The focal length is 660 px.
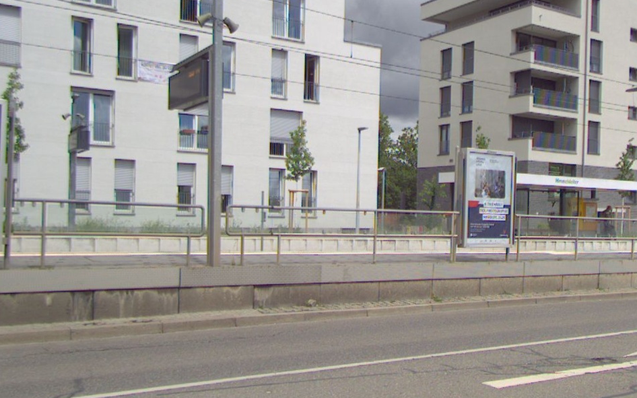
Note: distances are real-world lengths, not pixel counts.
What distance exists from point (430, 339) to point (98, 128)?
84.8 ft

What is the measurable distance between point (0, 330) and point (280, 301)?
400 centimetres

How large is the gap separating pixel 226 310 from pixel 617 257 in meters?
9.85

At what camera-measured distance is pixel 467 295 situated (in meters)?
12.1

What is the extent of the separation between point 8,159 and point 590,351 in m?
7.69

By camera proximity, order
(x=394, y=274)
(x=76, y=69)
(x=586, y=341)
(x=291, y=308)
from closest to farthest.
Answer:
(x=586, y=341)
(x=291, y=308)
(x=394, y=274)
(x=76, y=69)

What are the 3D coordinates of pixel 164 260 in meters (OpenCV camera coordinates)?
(-2.23, 0.87, 9.73)

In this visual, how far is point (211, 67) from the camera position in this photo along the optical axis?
1010cm

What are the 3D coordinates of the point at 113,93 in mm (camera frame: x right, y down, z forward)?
(-9375, -4641, 31079)

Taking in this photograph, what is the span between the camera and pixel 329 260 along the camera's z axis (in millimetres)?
11110

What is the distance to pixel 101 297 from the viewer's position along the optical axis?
9263 millimetres

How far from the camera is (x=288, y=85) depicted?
117 ft

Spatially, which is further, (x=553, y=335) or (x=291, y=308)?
(x=291, y=308)

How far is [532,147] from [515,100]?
3.38 metres

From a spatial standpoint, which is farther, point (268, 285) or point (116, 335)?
point (268, 285)

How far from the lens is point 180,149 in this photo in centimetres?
3261

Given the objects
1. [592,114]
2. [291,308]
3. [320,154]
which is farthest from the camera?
[592,114]

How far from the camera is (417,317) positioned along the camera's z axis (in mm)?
10210

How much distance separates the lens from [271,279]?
10592 mm

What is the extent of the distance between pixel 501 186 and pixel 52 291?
337 inches

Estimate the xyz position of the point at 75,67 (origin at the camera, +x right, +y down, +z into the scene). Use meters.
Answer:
(-10.86, -5.68, 30.48)

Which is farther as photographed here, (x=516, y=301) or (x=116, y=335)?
(x=516, y=301)

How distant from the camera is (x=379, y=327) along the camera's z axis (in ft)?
30.4
